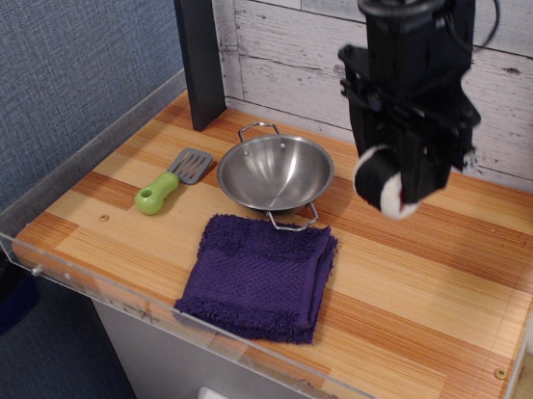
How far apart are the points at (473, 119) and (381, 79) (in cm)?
5.4
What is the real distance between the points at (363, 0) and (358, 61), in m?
0.05
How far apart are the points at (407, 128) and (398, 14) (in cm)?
6.7
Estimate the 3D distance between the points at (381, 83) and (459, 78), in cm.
3.9
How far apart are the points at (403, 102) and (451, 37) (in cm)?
3.8
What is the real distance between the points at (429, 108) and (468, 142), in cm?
2.5
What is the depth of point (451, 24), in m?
0.28
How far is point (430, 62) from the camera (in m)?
0.28
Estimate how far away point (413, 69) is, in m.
0.28
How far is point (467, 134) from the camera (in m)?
0.27
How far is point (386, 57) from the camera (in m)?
0.28
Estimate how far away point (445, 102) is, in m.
0.28
